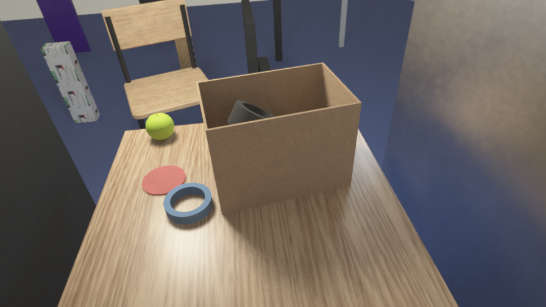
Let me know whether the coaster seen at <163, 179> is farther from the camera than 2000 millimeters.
No.
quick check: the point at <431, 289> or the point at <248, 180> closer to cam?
point at <431, 289>
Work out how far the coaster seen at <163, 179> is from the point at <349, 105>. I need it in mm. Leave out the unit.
475
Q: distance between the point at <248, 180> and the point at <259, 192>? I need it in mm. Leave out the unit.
45
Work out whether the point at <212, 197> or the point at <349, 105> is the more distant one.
point at <212, 197>
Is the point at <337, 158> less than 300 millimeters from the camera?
No.
